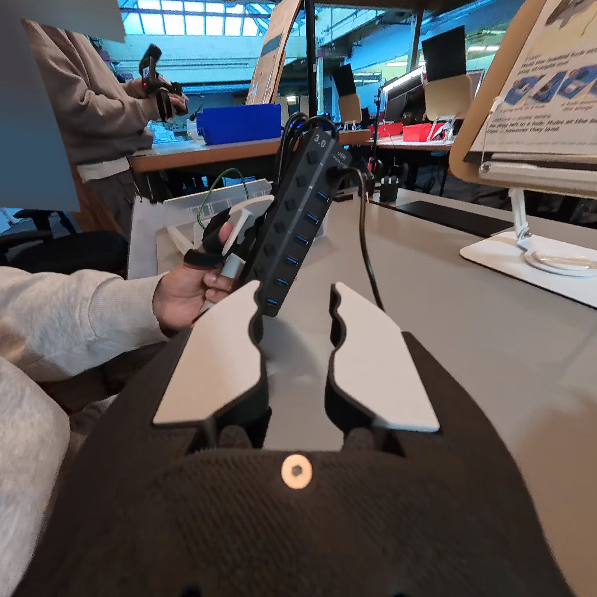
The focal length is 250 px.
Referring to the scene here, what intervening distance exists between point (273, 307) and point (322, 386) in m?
0.09

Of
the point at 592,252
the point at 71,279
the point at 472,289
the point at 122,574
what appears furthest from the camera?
the point at 592,252

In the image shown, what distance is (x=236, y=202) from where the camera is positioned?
1.964 ft

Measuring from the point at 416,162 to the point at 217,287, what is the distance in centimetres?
227.6

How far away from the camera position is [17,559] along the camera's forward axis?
0.486 feet

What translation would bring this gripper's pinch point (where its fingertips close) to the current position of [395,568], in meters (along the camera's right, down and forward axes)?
(0.016, 0.049, -0.106)

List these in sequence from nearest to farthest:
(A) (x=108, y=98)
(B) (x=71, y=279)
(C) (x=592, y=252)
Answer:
(B) (x=71, y=279) → (C) (x=592, y=252) → (A) (x=108, y=98)

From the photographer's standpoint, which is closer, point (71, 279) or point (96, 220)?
point (71, 279)

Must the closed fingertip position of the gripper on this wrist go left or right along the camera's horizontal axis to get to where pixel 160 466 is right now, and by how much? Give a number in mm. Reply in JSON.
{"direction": "left", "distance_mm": 29}

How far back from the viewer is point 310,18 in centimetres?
127.4

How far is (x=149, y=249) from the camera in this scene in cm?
73.6

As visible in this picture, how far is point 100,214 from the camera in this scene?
155.0 cm

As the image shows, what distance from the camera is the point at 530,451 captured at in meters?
0.18

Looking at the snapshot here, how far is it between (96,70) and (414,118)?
3.11 meters

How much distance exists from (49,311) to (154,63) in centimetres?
105.0

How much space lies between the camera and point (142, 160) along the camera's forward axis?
62.6cm

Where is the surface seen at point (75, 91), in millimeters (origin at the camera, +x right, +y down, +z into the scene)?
(-679, -630, 763)

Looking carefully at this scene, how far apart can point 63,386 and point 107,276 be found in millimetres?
1330

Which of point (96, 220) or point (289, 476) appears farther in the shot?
point (96, 220)

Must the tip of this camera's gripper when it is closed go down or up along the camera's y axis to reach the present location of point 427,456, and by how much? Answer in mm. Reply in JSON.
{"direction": "down", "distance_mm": 43}

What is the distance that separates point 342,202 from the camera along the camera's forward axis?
762mm

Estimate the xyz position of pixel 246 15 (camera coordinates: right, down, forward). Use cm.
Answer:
(-102.2, -551.9, 488.8)

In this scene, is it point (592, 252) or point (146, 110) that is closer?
point (592, 252)

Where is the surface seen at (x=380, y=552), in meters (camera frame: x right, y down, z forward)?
(0.013, 0.041, 0.041)

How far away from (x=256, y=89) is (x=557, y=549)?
1593mm

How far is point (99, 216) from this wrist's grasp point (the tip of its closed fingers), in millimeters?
1941

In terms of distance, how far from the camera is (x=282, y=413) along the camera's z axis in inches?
8.91
